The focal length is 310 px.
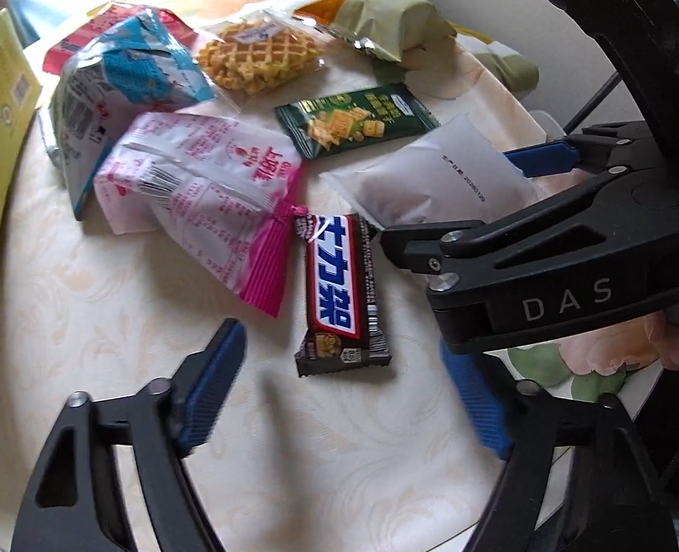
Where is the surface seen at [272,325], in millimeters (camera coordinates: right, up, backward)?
(-32, -24, -145)

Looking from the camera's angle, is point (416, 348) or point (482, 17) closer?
point (416, 348)

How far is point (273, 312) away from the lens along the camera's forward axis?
140mm

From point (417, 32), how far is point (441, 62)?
3.8 centimetres

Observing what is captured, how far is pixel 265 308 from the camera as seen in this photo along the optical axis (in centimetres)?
13.7

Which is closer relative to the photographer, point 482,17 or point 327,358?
point 327,358

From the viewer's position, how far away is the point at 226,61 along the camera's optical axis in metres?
0.173

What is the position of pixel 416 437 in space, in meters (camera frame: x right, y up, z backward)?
(0.036, -0.078, -0.133)

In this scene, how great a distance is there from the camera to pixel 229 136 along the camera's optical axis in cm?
14.9

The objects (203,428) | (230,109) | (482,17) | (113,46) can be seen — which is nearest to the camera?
(203,428)

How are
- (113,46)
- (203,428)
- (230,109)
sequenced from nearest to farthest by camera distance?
1. (203,428)
2. (113,46)
3. (230,109)

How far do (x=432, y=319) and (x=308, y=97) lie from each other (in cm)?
16.8

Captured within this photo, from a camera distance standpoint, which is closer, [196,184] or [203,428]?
[203,428]

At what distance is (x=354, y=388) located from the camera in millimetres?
139

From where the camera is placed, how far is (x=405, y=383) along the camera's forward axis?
0.464 feet

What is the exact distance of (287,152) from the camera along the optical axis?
0.166m

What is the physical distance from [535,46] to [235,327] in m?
0.812

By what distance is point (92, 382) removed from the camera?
0.121m

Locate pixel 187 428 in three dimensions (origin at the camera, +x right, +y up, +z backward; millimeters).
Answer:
(-41, -42, -70)

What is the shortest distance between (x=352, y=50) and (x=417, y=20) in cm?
6.4

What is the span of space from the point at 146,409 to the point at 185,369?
21 mm

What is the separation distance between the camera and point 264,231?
0.141 m

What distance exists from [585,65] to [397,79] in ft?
1.813
